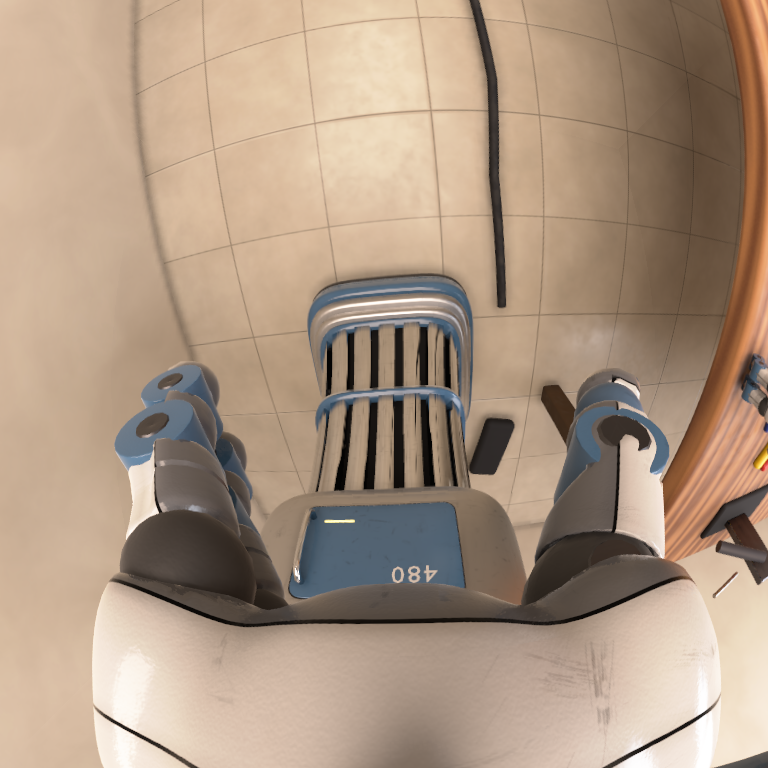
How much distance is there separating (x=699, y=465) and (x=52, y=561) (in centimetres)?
127.9

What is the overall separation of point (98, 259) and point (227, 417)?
0.804 metres

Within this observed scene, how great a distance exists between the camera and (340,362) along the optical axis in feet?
2.504

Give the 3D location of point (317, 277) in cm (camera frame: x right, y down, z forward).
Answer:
(-20.3, -32.4, 101.1)

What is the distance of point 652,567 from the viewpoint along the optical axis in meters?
0.033

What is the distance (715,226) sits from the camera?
790mm

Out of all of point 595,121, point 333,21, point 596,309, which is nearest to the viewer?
point 333,21

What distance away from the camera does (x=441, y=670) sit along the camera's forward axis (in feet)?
0.078

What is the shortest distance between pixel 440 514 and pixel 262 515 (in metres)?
1.523

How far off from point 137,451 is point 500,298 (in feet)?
3.457

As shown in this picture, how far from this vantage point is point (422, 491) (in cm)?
42.9

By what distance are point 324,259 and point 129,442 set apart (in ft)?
3.283

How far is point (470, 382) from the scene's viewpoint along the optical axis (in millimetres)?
1035

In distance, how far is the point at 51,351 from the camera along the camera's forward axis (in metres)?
0.536

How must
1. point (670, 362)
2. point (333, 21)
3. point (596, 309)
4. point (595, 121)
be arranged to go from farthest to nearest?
point (670, 362) > point (596, 309) > point (595, 121) > point (333, 21)

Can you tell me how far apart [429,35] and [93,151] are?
98.4 cm

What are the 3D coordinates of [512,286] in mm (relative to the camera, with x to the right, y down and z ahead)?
(400, -304, 1003)

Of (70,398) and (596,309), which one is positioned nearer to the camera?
(70,398)

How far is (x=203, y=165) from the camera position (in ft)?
2.665

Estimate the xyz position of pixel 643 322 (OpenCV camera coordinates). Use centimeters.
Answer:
(96.8, -22.9, 102.9)

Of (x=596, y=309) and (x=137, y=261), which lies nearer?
(x=137, y=261)

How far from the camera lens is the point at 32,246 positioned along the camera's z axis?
1.461 ft

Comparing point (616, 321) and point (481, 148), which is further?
point (616, 321)
